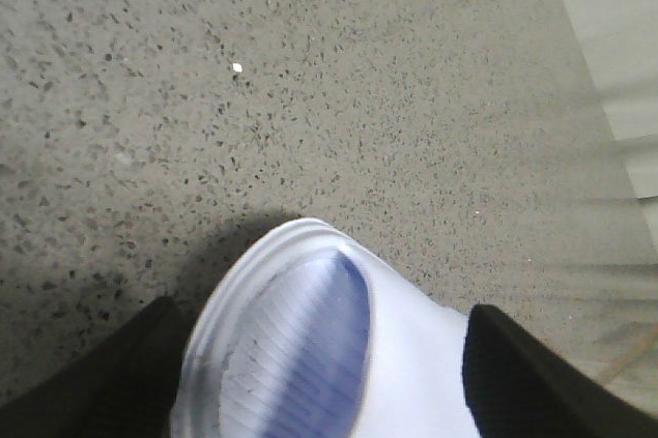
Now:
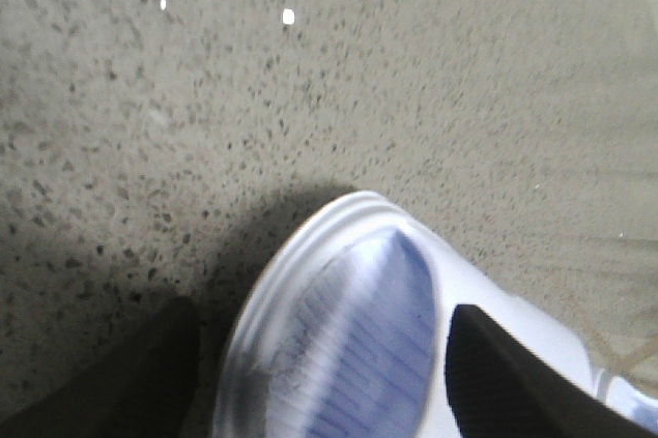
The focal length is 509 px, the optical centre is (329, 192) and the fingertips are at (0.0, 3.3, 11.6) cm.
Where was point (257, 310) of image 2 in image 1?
[210, 319]
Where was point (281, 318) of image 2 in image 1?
[230, 326]
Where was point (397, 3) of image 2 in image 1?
[336, 53]
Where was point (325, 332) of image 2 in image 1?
[275, 343]
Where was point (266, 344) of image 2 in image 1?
[218, 347]
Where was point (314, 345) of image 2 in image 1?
[265, 354]
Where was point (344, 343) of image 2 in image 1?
[293, 353]
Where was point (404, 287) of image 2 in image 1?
[349, 304]
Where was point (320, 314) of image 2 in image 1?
[269, 326]
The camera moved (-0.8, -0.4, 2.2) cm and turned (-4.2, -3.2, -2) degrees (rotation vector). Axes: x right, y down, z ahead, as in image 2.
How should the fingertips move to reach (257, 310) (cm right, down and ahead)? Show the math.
In image 1: (210, 319)
Lens distortion: small
Without the rotation = (210, 319) rotated by (4.2, 3.2, 2) degrees = (238, 275)
Shift in y = 275 − 310 = -35 px
Pixels from centre = 275 − 192 = 83 px
Depth = (focal length × move down − pixels from centre × move ahead) ÷ shift = (509 × (-0.4) − 83 × 2.2) ÷ (-35) = (-203.6 − 182.6) ÷ (-35) = -386.2 ÷ (-35) = 11.0 cm
Right of the camera = (x − centre x) × depth ÷ focal length = (257 − 329) × 11.0 ÷ 509 = -1.6 cm
Down from the camera = (y − centre y) × depth ÷ focal length = (310 − 192) × 11.0 ÷ 509 = 2.6 cm
From the fingertips = (right, down, depth) − fingertips = (-1.6, 2.6, 11.0) − (0.0, 3.3, 11.6) = (-1.6, -0.7, -0.6) cm
Would the fingertips close on that exact spot? yes
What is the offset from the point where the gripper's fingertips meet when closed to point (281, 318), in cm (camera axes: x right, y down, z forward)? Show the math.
In image 1: (230, 326)
Lens distortion: small
Without the rotation = (230, 326) rotated by (4.2, 3.2, 2) degrees = (257, 283)
Shift in y = 283 − 318 = -35 px
Pixels from centre = 283 − 192 = 91 px
Depth = (focal length × move down − pixels from centre × move ahead) ÷ shift = (509 × (-0.4) − 91 × 2.2) ÷ (-35) = (-203.6 − 200.2) ÷ (-35) = -403.8 ÷ (-35) = 11.5 cm
Right of the camera = (x − centre x) × depth ÷ focal length = (281 − 329) × 11.5 ÷ 509 = -1.1 cm
Down from the camera = (y − centre y) × depth ÷ focal length = (318 − 192) × 11.5 ÷ 509 = 2.8 cm
From the fingertips = (right, down, depth) − fingertips = (-1.1, 2.8, 11.5) − (0.0, 3.3, 11.6) = (-1.1, -0.5, -0.1) cm
Would the fingertips close on that exact spot? yes
